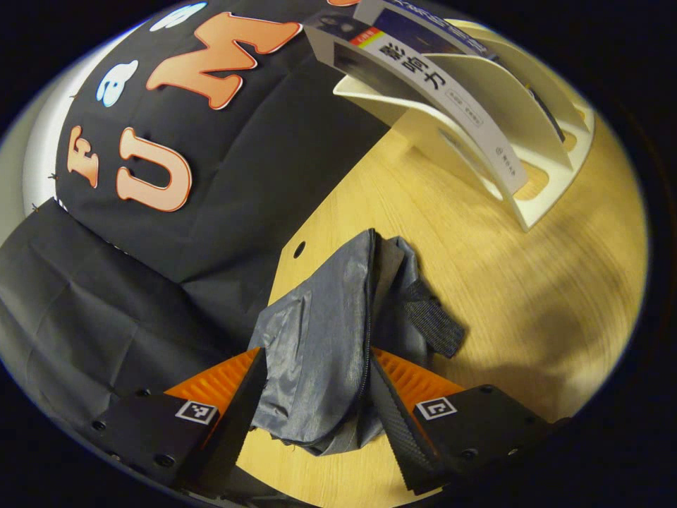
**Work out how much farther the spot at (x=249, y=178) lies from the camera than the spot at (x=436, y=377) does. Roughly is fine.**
Approx. 49 cm.

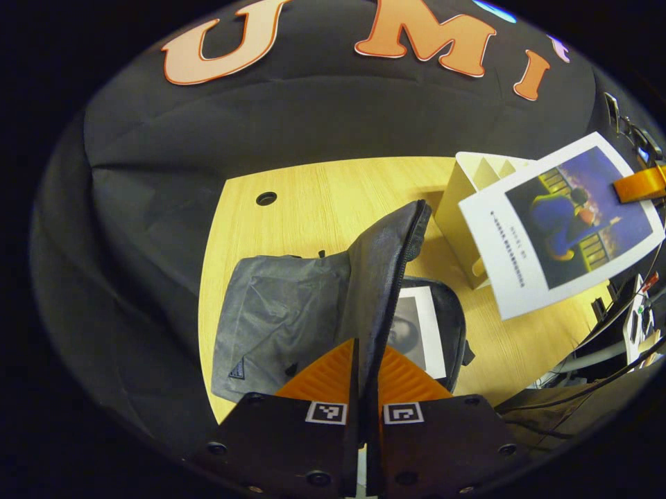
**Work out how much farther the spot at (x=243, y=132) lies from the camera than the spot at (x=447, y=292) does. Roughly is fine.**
Approx. 16 cm.

